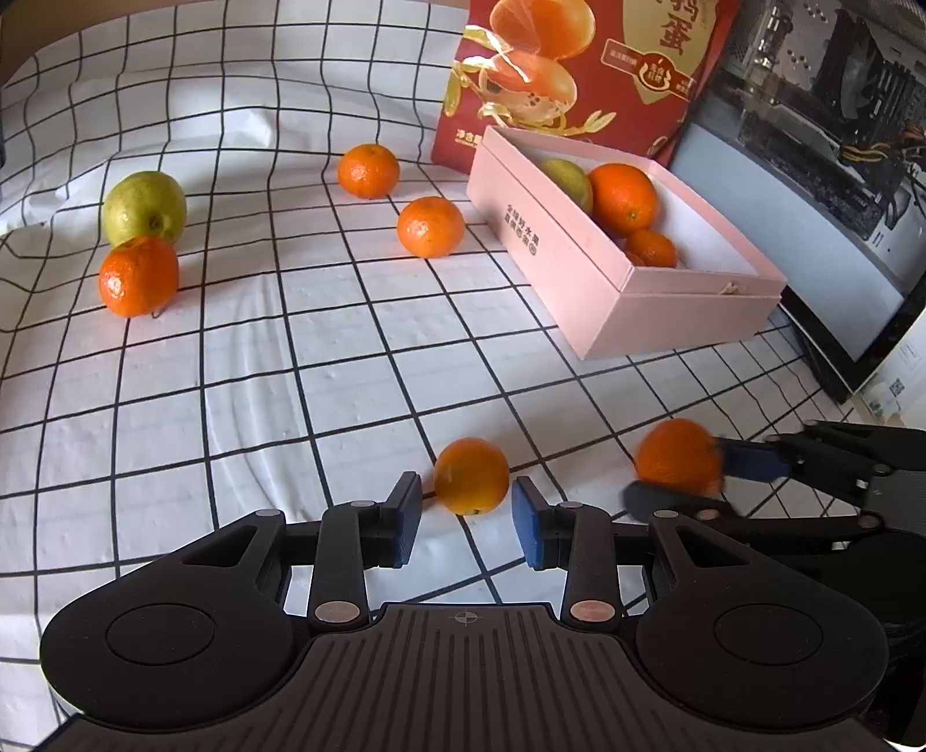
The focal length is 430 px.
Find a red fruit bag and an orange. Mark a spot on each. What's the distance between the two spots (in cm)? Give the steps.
Red fruit bag: at (584, 70), depth ≈ 29.2 cm
Orange: at (473, 474), depth ≈ 14.4 cm
Offset in the image plane ≈ 31.7 cm
Depth offset = 29.2 − 14.4 = 14.8 cm
Distance = √(offset in the image plane² + depth offset²) = √(31.7² + 14.8²) = 35.0 cm
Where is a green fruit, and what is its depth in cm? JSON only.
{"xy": [143, 206], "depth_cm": 18.4}
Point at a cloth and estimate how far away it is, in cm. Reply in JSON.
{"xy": [289, 346], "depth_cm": 20.3}
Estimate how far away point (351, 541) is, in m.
0.08
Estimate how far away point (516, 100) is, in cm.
31.7
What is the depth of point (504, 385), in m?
0.22
